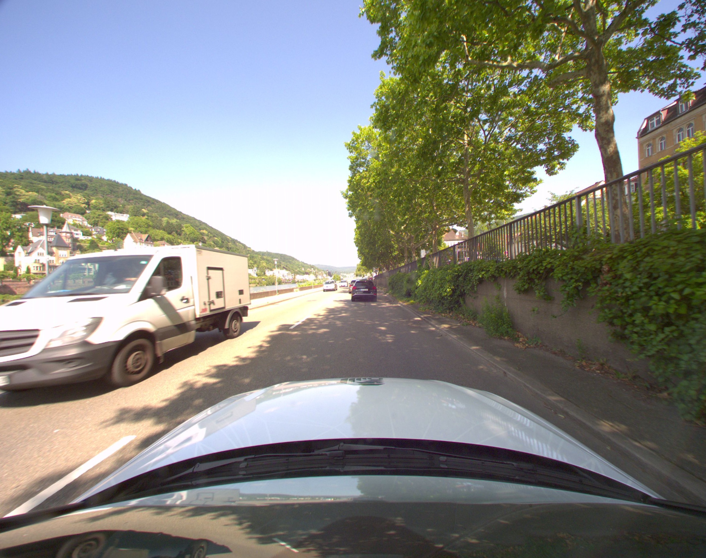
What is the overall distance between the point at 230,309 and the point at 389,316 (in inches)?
240

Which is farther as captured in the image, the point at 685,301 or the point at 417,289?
the point at 417,289

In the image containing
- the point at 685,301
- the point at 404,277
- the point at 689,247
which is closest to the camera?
the point at 685,301

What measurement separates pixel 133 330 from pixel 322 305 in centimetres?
1187

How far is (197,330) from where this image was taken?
18.8 feet

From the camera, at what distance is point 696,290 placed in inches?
92.0

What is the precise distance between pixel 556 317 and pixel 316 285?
166 feet

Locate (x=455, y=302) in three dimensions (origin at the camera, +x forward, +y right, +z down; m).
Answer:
(9.36, 3.43, 0.86)

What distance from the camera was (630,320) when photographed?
9.81 feet

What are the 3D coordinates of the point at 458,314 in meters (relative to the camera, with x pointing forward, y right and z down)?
(9.07, 3.44, 1.26)

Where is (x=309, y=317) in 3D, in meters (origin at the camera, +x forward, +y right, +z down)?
(10.76, -1.96, 1.63)

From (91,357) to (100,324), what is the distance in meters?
0.50

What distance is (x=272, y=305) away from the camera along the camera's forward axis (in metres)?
19.7

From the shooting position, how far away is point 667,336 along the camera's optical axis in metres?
2.65

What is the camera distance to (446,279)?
8988 millimetres

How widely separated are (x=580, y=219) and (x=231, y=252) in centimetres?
779

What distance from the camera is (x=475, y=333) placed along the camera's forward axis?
6539 millimetres

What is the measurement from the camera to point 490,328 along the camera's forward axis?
579 centimetres

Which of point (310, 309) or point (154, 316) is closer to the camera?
point (154, 316)

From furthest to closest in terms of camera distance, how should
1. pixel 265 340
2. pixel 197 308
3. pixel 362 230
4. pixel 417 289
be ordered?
pixel 362 230 → pixel 417 289 → pixel 265 340 → pixel 197 308

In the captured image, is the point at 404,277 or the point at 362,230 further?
the point at 362,230

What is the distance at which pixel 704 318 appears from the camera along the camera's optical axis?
2.12m

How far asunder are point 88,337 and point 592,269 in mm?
7603
